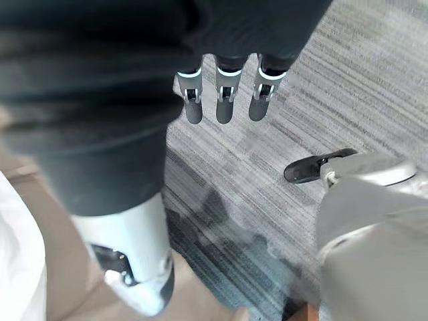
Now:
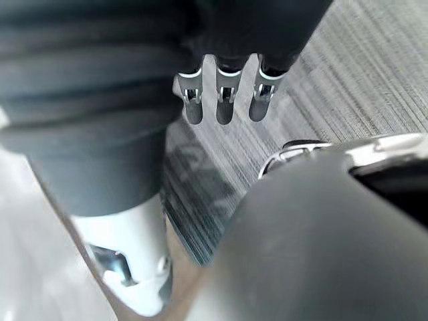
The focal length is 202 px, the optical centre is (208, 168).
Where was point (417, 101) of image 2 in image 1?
[397, 93]
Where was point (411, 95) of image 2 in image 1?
[388, 90]
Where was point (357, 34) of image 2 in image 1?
[317, 55]
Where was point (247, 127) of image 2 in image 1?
[247, 162]
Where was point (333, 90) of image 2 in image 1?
[312, 110]
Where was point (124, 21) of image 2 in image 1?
on the gripper
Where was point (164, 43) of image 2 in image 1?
on the gripper
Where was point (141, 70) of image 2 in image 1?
on the gripper
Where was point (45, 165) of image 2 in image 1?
on the gripper
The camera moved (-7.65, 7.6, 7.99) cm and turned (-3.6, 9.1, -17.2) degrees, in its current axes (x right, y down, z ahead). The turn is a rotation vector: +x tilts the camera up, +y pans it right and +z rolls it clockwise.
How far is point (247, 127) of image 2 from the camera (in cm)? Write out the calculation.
In image 1: (247, 162)
Lens distortion: small
With the camera's turn undone = (247, 162) rotated by (3.6, -9.1, 17.2) degrees = (217, 157)
Parallax in x = 217 − 247 = -30 px
Pixels from centre = 217 − 208 = 9 px
Depth = (focal length × move right − pixels from centre × move ahead) / parallax = (202 × (-7.65) − 9 × 7.99) / (-30) = (-1545.3 − 71.91) / (-30) = -1617.21 / (-30) = 53.9 cm
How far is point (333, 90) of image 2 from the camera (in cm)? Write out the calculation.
In image 1: (312, 110)
Lens distortion: small
With the camera's turn undone = (312, 110) rotated by (3.6, -9.1, 17.2) degrees = (289, 128)
Parallax in x = 289 − 333 = -44 px
Pixels from centre = 289 − 208 = 81 px
Depth = (focal length × move right − pixels from centre × move ahead) / parallax = (202 × (-7.65) − 81 × 7.99) / (-44) = (-1545.3 − 647.19) / (-44) = -2192.49 / (-44) = 49.8 cm
